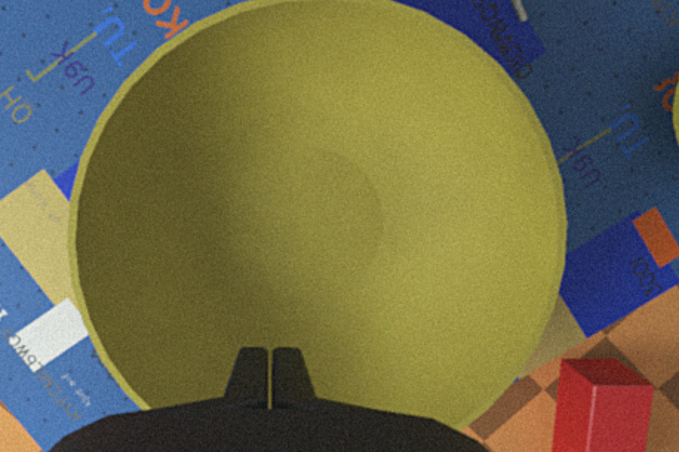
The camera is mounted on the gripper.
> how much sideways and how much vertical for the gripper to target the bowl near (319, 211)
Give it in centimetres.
right 2.3 cm; up 1.5 cm
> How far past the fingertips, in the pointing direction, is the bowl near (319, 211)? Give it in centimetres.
14.3 cm
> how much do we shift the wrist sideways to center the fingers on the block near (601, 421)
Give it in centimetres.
right 15.0 cm
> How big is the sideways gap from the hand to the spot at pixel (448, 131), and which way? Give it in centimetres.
right 7.5 cm
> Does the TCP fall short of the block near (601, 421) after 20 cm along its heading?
no
